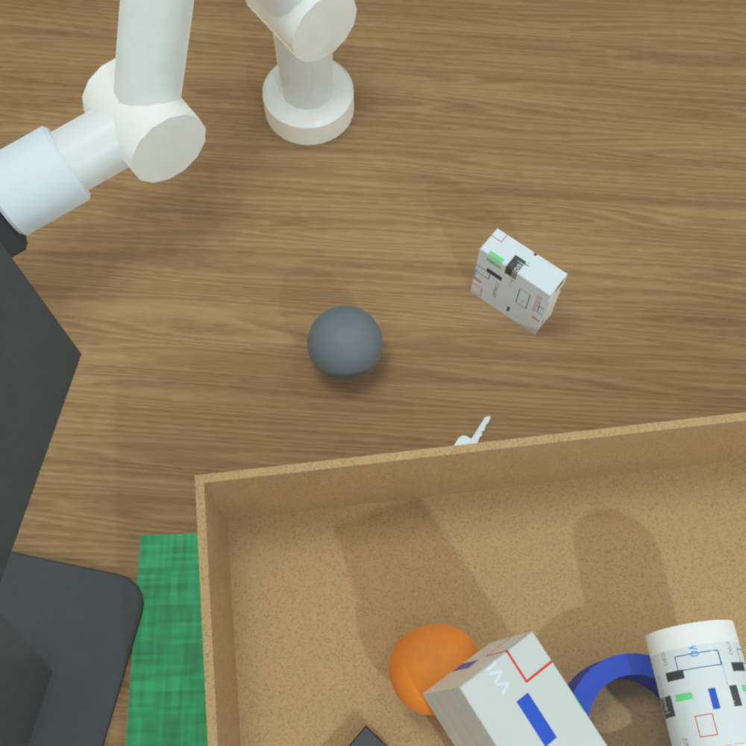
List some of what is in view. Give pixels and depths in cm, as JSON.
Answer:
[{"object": "ball", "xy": [345, 343], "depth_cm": 77.5}]

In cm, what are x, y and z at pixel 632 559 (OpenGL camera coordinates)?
(21.7, -15.6, -76.6)

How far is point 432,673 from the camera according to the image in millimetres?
664

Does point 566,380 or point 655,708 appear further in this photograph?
point 566,380

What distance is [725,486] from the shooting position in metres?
0.790

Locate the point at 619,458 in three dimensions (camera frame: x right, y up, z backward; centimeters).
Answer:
(20.1, -6.9, -74.6)

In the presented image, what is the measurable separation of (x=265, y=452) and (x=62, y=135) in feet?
1.013

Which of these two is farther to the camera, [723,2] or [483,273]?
[723,2]

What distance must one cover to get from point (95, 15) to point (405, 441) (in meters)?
0.585

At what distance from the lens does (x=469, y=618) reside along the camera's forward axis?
74.7 cm

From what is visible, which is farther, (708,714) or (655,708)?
(655,708)

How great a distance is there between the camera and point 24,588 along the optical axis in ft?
2.456

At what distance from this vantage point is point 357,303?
0.861 metres

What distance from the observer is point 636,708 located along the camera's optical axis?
2.367ft

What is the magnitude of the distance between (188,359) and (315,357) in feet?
0.423

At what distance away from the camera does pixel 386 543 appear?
0.771 metres

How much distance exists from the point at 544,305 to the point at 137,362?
0.369 meters

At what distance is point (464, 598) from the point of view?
753 mm
